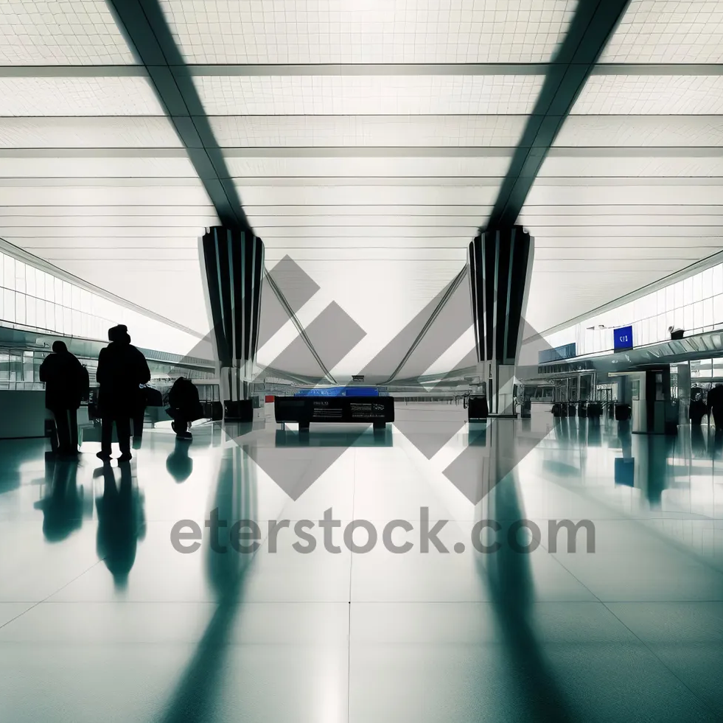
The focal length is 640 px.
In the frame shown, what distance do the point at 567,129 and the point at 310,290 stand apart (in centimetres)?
2610

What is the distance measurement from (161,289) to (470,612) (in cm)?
4190

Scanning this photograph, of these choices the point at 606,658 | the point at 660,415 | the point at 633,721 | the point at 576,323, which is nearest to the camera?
the point at 633,721

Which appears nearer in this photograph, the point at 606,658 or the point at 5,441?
the point at 606,658

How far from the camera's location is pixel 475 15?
11.0 meters

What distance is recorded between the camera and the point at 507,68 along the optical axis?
12515mm

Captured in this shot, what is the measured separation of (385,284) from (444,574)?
1459 inches

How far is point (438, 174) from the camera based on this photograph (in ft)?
61.6

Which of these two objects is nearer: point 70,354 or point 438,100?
point 70,354

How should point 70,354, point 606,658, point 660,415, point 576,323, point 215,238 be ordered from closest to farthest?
point 606,658, point 70,354, point 660,415, point 215,238, point 576,323

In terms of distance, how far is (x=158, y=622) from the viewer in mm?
2472

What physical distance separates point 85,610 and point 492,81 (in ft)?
42.7

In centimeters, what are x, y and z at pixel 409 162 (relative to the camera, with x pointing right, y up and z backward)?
(133, 546, -1783)

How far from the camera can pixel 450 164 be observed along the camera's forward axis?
58.9 ft

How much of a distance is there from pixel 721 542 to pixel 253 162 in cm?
1640

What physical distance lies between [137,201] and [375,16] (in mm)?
13458

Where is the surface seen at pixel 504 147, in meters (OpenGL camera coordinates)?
(3.68, 5.47, -16.59)

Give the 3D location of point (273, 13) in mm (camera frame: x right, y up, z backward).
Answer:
(-1451, 5779, -10977)

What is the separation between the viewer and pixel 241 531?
409 cm

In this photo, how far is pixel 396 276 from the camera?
36.2 m

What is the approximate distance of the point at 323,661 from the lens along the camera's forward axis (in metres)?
2.10

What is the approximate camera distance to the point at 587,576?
3.08m
